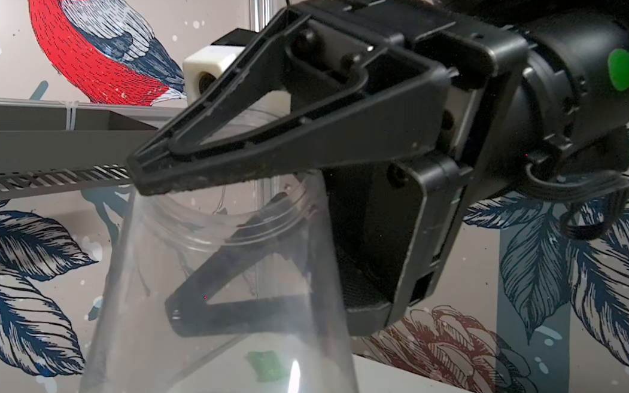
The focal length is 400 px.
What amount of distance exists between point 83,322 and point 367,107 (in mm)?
591

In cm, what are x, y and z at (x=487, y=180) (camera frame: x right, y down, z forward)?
(5.4, -0.5, 15.3)

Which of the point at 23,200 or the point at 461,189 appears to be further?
the point at 23,200

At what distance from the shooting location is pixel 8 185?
312 mm

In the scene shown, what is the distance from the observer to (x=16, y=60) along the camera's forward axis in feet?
1.45

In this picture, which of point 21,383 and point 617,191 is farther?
point 21,383

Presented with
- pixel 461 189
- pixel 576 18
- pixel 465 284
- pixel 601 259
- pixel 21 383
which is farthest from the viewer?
pixel 465 284

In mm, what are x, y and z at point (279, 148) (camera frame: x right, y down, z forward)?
(-10, -11, 104)

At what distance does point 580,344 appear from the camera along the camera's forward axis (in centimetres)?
67.5

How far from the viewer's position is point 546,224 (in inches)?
26.11

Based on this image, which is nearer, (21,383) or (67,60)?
(21,383)

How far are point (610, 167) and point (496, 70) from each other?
0.12 meters

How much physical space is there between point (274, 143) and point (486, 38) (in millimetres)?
59

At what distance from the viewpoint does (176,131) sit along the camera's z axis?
114mm

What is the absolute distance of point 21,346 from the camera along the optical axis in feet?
1.49

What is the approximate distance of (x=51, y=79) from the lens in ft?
1.59

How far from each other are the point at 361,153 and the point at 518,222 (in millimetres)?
629

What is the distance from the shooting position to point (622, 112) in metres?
0.18

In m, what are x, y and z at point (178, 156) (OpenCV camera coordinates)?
(-0.036, -0.010, 0.103)

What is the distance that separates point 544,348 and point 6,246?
30.37 inches

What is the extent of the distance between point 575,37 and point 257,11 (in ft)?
2.55

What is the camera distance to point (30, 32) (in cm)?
45.8

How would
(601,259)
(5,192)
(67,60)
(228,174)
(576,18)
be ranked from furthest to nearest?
(601,259) → (67,60) → (5,192) → (576,18) → (228,174)
